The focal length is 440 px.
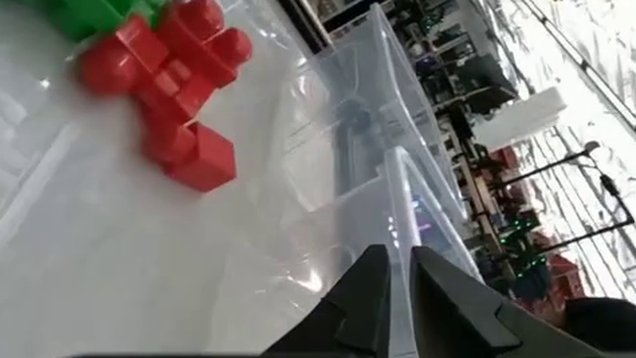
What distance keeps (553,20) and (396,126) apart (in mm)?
4978

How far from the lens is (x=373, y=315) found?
6.6 centimetres

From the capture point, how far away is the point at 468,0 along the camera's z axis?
4552 millimetres

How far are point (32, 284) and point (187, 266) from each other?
0.319 feet

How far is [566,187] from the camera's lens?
383.8 cm

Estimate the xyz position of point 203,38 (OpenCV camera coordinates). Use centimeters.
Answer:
(-8.2, -10.1, 32.1)

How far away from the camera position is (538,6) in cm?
450.1

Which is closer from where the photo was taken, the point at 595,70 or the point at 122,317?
the point at 122,317

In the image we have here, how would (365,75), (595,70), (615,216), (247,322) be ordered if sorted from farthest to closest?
(595,70)
(615,216)
(365,75)
(247,322)

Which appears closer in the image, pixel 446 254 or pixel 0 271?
pixel 0 271

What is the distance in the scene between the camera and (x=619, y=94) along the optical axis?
13.100 feet

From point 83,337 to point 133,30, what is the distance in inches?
7.38

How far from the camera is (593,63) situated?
418.2 cm

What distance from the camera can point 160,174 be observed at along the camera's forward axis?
302 millimetres

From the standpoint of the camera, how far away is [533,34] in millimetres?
4574

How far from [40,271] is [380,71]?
1.016 ft

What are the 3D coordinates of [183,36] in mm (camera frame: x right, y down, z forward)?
(-94, -100, 316)

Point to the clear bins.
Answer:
(352,114)
